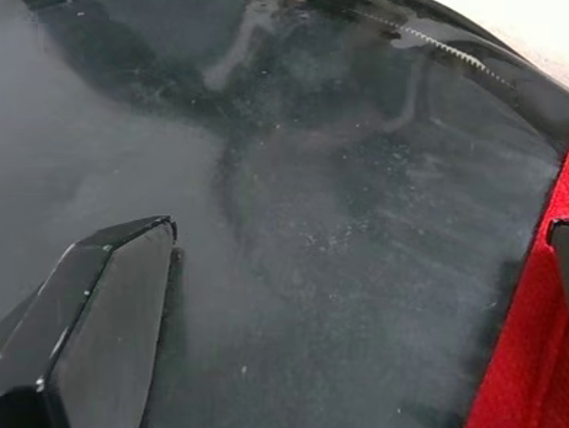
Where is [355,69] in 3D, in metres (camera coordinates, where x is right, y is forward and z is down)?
(0.018, 0.142, -0.037)

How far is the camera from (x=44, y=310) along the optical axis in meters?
0.068

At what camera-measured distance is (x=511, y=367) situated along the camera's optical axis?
0.304 ft

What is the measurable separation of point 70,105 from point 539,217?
108 mm

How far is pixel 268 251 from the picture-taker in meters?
0.111

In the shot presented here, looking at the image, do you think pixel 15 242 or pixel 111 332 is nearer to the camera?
pixel 111 332

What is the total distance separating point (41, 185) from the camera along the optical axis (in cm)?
12.2

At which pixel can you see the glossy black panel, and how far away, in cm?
[287, 216], 11.5 cm

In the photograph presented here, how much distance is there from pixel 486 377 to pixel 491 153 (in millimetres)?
51

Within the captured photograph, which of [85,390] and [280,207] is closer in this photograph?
[85,390]

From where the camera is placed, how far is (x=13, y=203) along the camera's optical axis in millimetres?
119

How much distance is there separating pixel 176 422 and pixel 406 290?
0.150ft

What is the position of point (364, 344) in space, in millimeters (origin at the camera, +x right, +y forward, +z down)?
(14, 99, 23)

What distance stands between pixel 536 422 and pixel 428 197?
0.157 feet

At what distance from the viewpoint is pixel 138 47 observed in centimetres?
14.9

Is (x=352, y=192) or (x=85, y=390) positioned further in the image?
(x=352, y=192)

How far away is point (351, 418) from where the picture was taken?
9.2 cm

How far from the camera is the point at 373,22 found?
0.151 m
